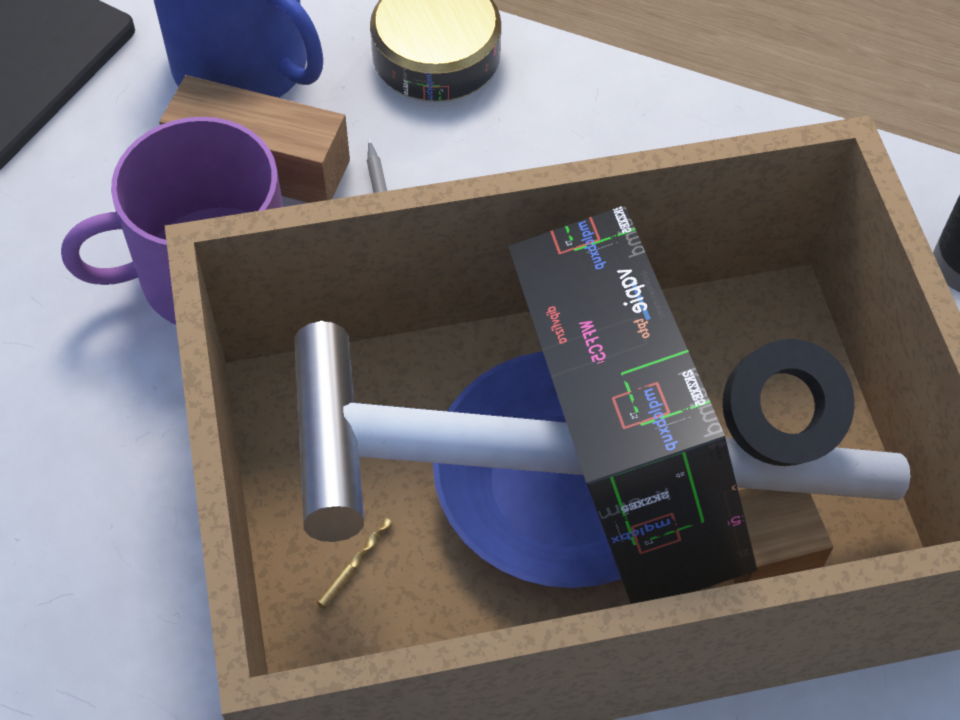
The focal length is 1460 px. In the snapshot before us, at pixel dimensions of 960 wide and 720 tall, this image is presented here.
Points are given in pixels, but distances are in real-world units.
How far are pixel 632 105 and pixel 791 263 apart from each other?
157 millimetres

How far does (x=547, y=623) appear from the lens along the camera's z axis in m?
0.635

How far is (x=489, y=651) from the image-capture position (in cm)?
62.9

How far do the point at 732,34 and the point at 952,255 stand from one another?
1189 mm

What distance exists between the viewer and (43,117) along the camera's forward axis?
36.53 inches

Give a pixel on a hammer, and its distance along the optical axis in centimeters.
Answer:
(490,444), 68.5 centimeters

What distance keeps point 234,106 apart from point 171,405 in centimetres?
19.1

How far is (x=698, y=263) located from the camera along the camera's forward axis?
2.801 ft

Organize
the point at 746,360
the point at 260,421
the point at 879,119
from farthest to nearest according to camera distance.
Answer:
the point at 879,119, the point at 260,421, the point at 746,360

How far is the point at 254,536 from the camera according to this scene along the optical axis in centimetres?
78.3

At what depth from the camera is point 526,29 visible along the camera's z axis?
98.3 centimetres

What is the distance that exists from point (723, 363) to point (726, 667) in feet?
0.671

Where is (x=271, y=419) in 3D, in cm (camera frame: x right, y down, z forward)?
(-11.7, 3.3, 82.1)

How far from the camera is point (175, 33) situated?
898mm

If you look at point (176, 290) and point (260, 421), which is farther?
point (260, 421)

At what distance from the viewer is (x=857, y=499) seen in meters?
0.798

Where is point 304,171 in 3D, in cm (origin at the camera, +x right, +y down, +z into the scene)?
(-10.5, -11.3, 87.8)

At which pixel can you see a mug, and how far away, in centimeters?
(241, 43), 89.5 centimeters

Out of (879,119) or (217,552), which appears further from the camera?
(879,119)
